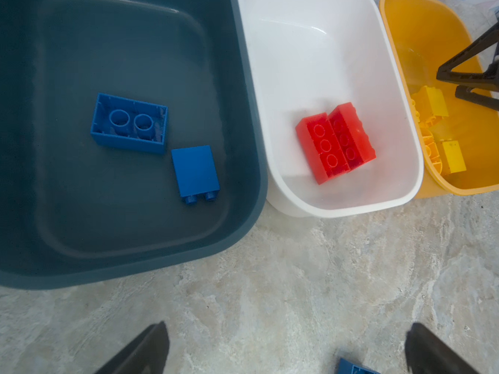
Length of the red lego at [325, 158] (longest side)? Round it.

6 centimetres

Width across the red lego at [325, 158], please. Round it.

4 centimetres

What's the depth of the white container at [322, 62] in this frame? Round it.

31 centimetres

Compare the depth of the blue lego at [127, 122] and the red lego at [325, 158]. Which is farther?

The red lego

